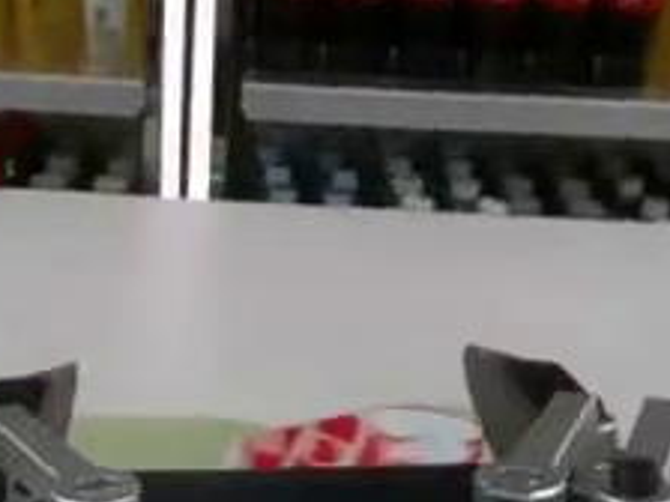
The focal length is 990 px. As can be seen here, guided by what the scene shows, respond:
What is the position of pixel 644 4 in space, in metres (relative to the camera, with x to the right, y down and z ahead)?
(0.313, -0.252, 1.019)

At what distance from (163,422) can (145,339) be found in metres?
0.064

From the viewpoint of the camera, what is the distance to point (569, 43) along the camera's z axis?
1.036 meters

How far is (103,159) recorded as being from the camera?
3.950ft

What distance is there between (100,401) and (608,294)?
25.9 centimetres

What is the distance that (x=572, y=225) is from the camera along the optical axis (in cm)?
57.6

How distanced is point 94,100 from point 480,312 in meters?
0.624

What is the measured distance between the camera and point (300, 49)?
40.18 inches

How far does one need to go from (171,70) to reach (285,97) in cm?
14.5

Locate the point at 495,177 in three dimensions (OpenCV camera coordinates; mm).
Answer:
(190, -90, 1215)

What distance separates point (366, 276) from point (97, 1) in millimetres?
600

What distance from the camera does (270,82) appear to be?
3.261 ft

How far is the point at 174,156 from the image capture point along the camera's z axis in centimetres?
92.7

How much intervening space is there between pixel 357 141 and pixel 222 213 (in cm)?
72.0

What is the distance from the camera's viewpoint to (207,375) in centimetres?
40.8

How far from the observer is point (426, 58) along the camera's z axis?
103.2 centimetres

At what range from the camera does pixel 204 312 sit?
0.451 meters

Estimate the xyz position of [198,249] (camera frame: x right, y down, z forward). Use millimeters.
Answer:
(-70, -1, 505)
